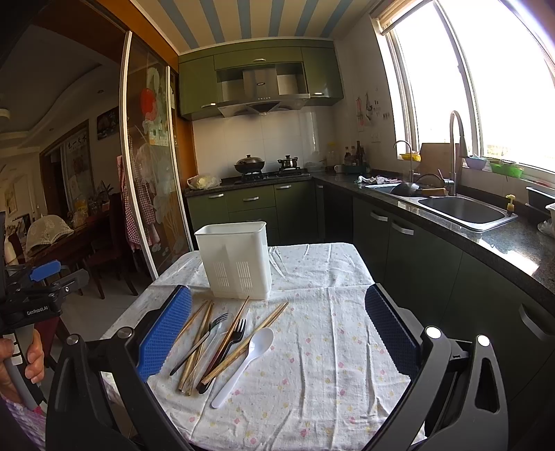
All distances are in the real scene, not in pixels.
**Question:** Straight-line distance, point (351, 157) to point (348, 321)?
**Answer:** That's roughly 191.0 cm.

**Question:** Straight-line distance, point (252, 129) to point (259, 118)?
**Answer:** That's roughly 16.5 cm.

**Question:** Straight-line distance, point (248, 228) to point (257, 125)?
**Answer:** That's roughly 225.4 cm.

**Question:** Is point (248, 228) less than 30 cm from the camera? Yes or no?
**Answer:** No

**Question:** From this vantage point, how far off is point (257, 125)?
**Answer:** The depth is 233.0 cm.

